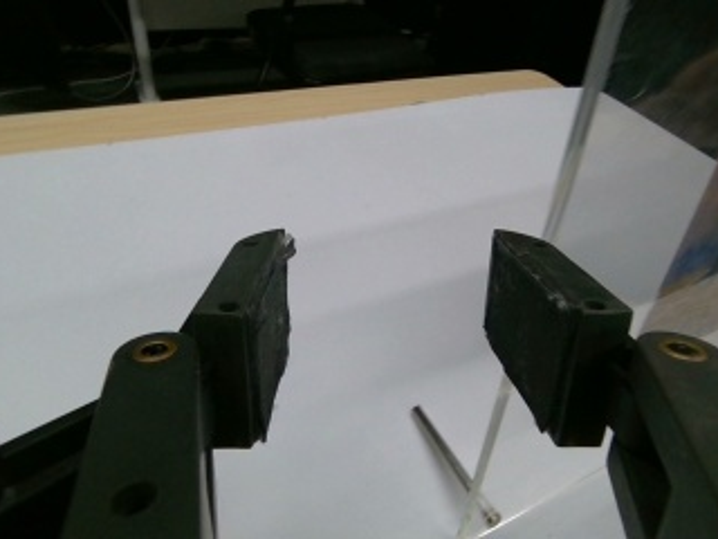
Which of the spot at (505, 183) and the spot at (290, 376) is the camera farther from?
the spot at (505, 183)
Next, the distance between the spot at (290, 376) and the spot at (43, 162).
27.5 cm
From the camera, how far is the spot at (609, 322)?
7.7 cm
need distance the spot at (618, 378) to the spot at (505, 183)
40.3 cm
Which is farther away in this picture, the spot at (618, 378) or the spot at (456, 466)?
the spot at (456, 466)
